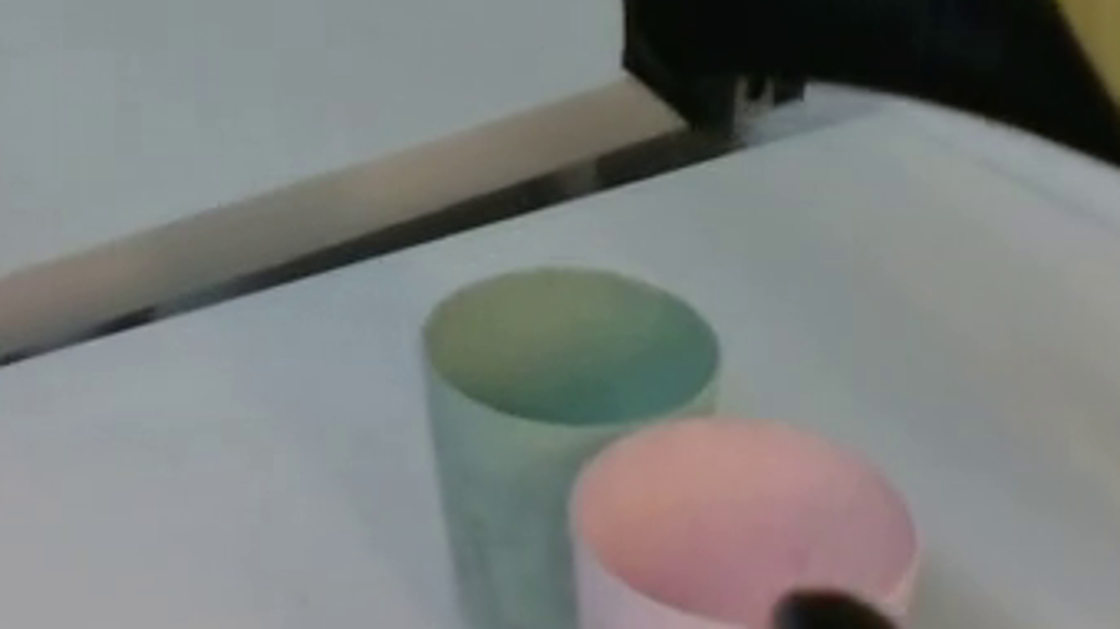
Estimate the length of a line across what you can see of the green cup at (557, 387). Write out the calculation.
Actual size ≈ 9.2 cm
Endpoints: (458, 582), (616, 274)
Size in the image = √((616 − 458)² + (582 − 274)²) = 346 px
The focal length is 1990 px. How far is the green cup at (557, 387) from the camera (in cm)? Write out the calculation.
Depth = focal length × actual size / size in the image = 1990 × 9.2 / 346 = 52.9 cm
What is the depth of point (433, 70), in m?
0.892
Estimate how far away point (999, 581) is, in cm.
56.2
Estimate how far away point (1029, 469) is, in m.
0.610
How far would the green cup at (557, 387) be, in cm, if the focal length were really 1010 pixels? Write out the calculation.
Depth = focal length × actual size / size in the image = 1010 × 9.2 / 346 = 26.9 cm
